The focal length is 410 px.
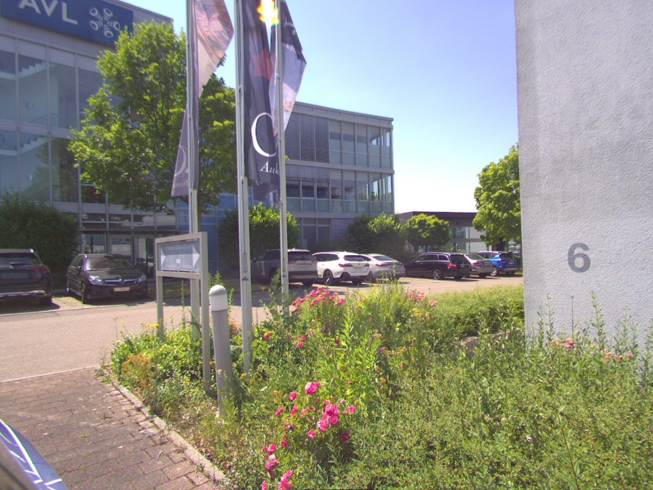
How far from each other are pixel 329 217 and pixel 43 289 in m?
20.2

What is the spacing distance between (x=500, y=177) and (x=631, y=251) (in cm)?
2503

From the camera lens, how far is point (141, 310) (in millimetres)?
11469

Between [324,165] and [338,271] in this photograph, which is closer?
[338,271]

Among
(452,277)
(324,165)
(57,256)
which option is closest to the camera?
(57,256)

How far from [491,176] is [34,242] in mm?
25955

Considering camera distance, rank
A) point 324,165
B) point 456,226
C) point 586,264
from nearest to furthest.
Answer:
point 586,264 < point 324,165 < point 456,226

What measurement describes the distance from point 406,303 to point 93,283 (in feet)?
31.4

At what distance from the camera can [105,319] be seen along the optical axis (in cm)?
1008

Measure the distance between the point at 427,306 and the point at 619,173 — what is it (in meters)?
3.86

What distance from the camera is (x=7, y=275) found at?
1109cm

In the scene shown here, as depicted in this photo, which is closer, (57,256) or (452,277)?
(57,256)

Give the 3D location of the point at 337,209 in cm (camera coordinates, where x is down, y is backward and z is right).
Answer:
(-262, -3057, 85)

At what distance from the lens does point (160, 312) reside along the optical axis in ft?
35.9

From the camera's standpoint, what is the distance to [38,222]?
16.8 m

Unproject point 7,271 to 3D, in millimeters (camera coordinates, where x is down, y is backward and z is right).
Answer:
(688, -11101, -8378)

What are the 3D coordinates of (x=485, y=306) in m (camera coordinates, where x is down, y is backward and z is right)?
(1.35, -9.01, 3.59)

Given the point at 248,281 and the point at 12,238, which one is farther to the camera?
the point at 12,238

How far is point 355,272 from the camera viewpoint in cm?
1803

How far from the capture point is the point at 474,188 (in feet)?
111

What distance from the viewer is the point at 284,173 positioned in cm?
2818

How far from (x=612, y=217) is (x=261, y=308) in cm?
896

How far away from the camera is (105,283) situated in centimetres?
1233
